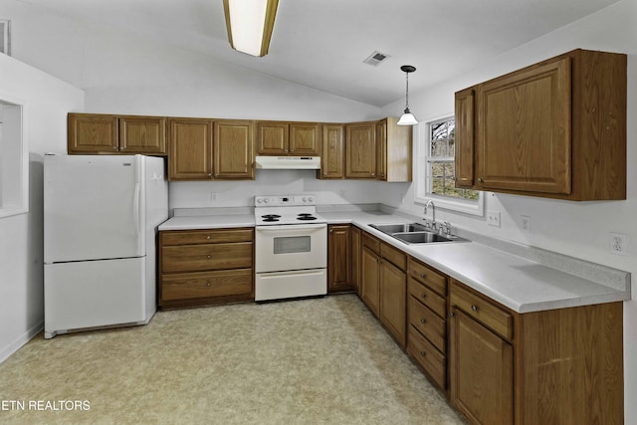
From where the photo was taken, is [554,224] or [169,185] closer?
[554,224]

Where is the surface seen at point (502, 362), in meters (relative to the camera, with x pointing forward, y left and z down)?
(1.65, -0.87, 0.71)

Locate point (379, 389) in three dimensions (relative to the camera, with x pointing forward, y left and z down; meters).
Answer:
(2.37, -0.41, 1.19)

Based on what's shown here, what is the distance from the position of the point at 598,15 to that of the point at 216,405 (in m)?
3.07

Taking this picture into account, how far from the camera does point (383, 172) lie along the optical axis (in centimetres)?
398

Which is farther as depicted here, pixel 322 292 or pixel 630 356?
pixel 322 292

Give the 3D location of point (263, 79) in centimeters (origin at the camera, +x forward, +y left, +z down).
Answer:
(436, 69, -166)

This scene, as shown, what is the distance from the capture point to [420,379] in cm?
247

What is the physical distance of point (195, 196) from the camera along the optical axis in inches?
169

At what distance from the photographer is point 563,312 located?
1607 mm

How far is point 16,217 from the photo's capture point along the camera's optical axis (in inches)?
115

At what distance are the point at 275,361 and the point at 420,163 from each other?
245 cm

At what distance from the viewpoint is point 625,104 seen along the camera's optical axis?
167 cm

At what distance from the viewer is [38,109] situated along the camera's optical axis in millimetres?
3164

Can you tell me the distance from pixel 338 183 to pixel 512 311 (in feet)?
10.8

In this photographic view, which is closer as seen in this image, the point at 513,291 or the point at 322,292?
the point at 513,291

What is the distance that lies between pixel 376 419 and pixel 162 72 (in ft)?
13.5

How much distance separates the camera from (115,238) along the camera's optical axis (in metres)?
3.22

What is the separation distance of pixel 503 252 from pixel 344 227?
1.90 meters

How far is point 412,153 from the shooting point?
3.92 meters

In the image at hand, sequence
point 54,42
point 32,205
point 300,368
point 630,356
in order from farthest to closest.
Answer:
point 54,42 → point 32,205 → point 300,368 → point 630,356

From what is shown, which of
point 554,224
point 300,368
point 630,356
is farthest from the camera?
point 300,368

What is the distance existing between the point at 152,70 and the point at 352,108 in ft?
8.05
